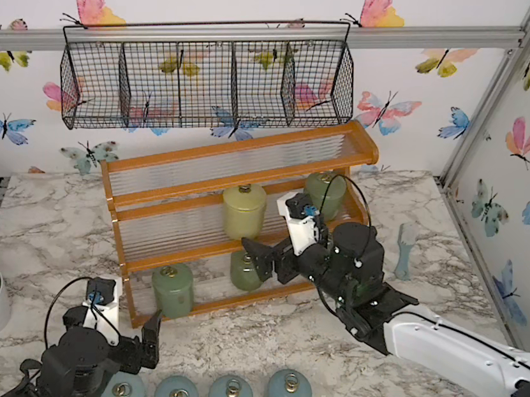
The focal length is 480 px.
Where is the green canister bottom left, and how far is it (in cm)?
(174, 283), 92.2 cm
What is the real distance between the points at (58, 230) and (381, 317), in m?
0.773
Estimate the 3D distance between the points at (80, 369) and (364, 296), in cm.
39.2
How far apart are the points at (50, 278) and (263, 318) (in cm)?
47.0
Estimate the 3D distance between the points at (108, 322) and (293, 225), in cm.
30.4
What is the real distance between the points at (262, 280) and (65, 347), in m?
0.348
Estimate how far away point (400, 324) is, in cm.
59.9
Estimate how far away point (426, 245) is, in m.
1.112
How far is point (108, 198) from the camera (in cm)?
78.9
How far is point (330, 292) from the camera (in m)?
0.709
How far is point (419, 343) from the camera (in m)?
0.574
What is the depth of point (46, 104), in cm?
109.1
